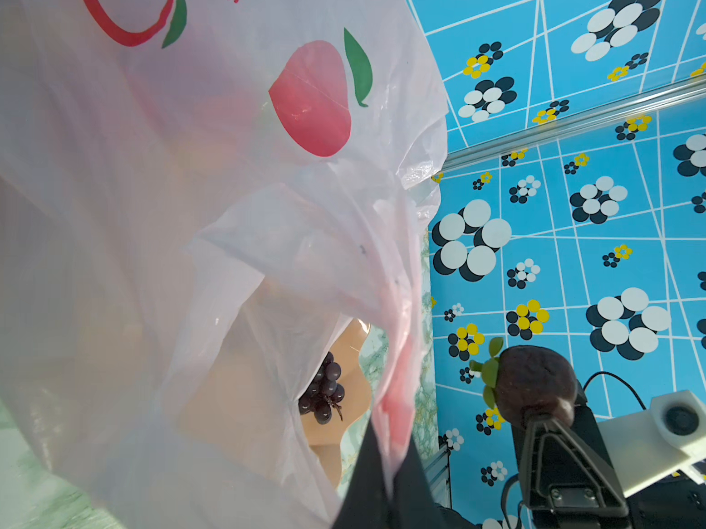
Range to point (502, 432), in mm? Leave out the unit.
708

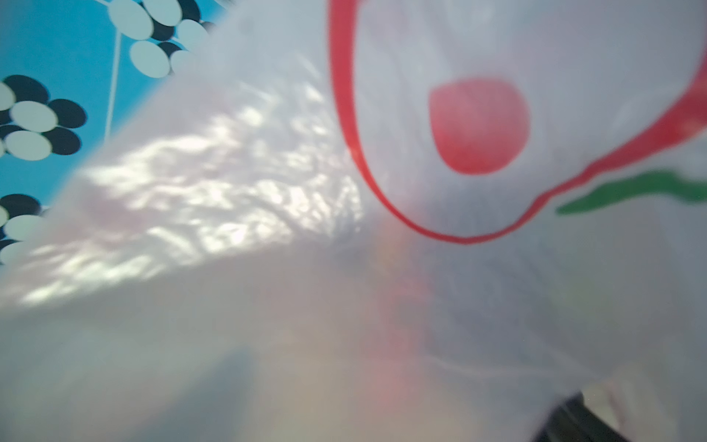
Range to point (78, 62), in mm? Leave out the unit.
339

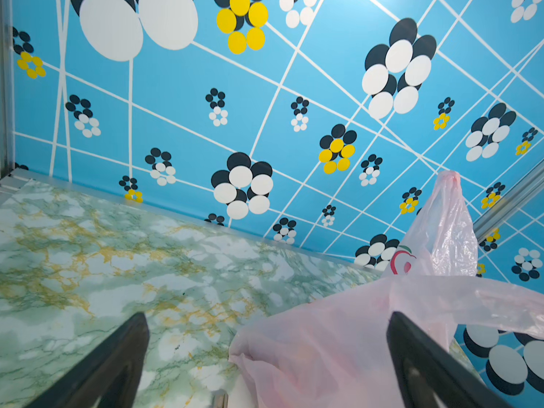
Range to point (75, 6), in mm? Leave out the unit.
348

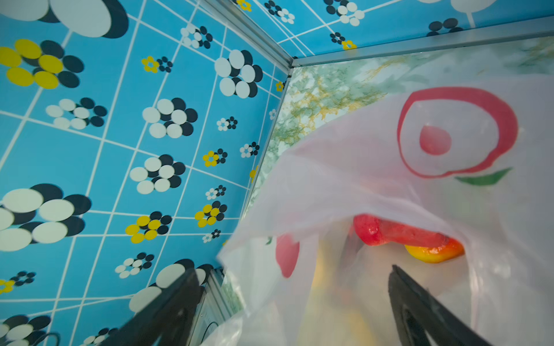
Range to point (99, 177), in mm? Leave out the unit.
437

